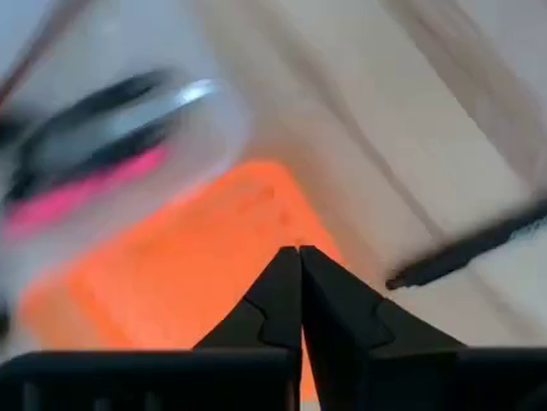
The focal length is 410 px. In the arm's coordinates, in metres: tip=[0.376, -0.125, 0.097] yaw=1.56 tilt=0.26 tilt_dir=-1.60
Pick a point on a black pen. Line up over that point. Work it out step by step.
Black pen: pixel (446, 259)
Spot straight below the gripper: (332, 154)
Gap right in the image ≈ 0.062 m
Gap up in the image ≈ -0.052 m
Image right, in the arm's axes = (cos(yaw), sin(yaw)) = (cos(1.56), sin(1.56)) = (0.011, 1.000)
Image up, in the arm's axes = (-sin(yaw), cos(yaw)) = (-1.000, 0.011)
Move = gap right × image right + gap up × image up = 0.062 × (0.011, 1.000) + (-0.052) × (-1.000, 0.011) = (0.053, 0.061) m
Target = tip + move = (0.376, -0.125) + (0.053, 0.061) = (0.429, -0.064) m
Length of the move = √(0.053² + 0.061²) = 0.081 m
Lined up before moving (within 0.02 m)? 0.081 ≥ 0.02, so no
